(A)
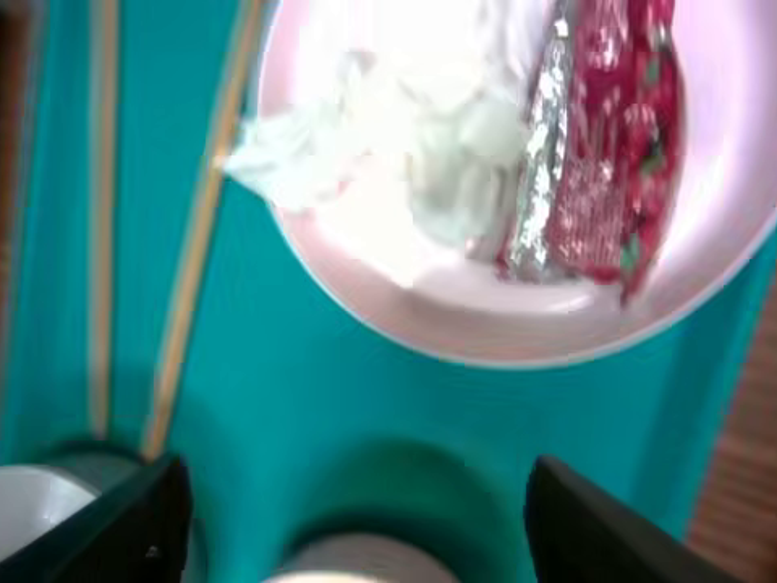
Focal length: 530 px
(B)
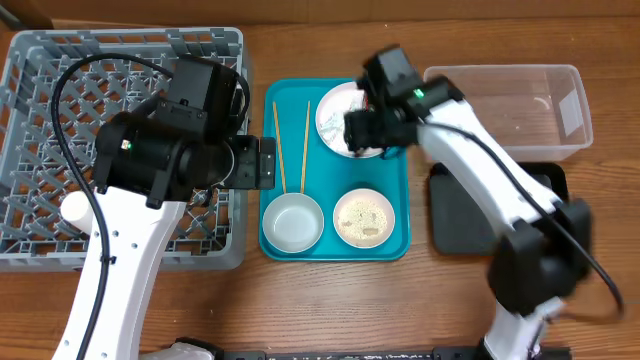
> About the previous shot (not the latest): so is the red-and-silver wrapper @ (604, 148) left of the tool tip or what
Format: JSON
{"result": false}
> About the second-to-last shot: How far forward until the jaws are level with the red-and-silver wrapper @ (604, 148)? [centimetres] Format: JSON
{"result_cm": 9.4}
